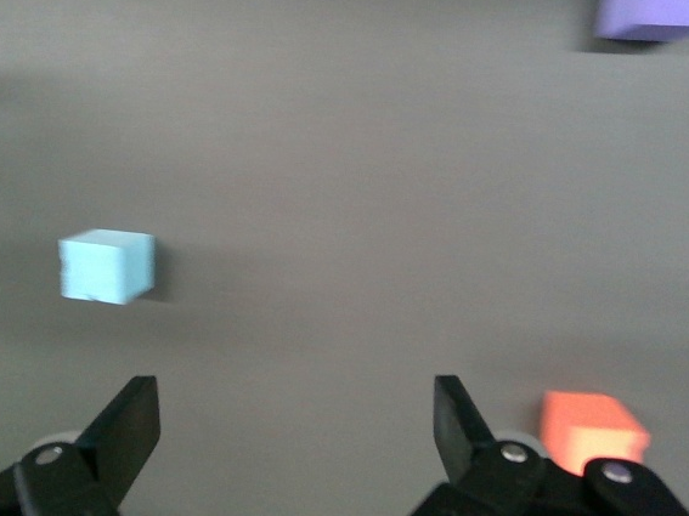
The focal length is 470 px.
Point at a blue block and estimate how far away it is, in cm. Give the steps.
Location: (105, 265)
Edges: (61, 267), (154, 267)
Size in pixels = 154 − 61 = 93 px
Physical size ≈ 9.0 cm
Depth = focal length × physical size ÷ size in pixels = 470 × 9.0 ÷ 93 = 45.5 cm
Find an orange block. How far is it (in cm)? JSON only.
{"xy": [589, 429], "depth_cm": 43.3}
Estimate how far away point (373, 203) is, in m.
0.473
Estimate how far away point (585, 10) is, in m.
0.421
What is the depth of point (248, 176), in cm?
48.0
